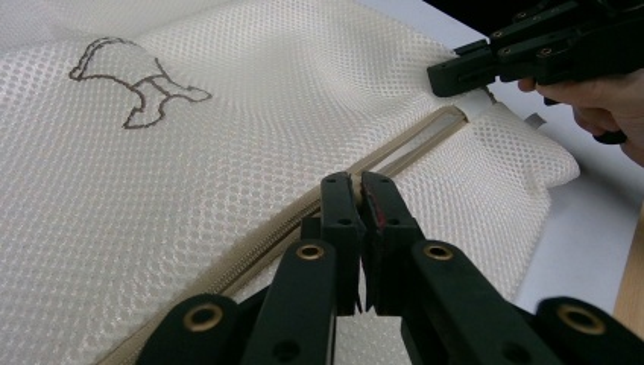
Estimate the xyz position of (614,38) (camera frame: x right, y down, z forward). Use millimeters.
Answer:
(158, -78, 177)

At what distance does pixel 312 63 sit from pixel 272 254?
17.3cm

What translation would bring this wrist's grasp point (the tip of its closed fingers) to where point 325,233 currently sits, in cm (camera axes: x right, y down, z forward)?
(-0.9, 0.4, -3.6)

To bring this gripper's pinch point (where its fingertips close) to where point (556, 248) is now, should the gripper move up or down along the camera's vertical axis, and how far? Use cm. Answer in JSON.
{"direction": "down", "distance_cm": 3.4}

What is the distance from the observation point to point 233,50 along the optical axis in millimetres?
241

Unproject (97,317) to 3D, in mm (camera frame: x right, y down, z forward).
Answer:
(-67, 40, 97)

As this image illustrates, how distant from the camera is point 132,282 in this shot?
0.332ft

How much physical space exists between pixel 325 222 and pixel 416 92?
0.586 ft

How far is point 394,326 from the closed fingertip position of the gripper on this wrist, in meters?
0.054

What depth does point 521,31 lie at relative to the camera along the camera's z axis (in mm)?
211

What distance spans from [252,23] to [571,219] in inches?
10.70

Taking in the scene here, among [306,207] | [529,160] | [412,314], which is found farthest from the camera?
[529,160]

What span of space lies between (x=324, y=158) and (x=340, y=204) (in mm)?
75

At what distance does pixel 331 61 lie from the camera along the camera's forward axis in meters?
0.248

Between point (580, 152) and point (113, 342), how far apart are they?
0.344m

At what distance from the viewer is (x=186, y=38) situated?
0.232 m

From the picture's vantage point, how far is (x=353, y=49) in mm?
250

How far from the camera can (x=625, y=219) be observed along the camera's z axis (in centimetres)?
23.8

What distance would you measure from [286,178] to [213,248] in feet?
0.152

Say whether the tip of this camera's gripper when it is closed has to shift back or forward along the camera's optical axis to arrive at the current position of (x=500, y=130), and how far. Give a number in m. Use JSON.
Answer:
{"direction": "forward", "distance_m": 0.098}

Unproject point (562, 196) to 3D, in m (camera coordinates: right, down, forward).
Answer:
(0.175, 0.010, 0.238)

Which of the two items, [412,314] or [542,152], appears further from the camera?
[542,152]

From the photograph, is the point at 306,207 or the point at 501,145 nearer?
the point at 306,207

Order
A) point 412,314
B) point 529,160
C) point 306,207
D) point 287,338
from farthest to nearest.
point 529,160 > point 306,207 > point 412,314 > point 287,338

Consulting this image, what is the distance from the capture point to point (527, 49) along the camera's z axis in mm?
194

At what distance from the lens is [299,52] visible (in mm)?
249
